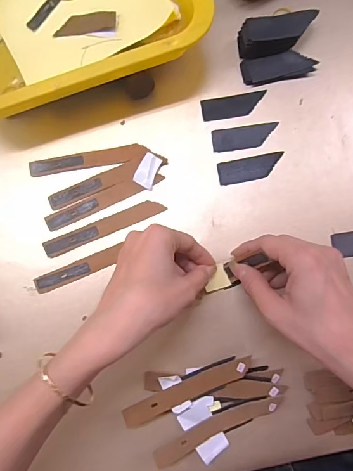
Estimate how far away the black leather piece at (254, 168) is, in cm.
35.1
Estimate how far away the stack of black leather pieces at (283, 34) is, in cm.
35.2
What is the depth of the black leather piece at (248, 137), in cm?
35.4
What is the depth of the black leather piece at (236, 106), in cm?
36.0
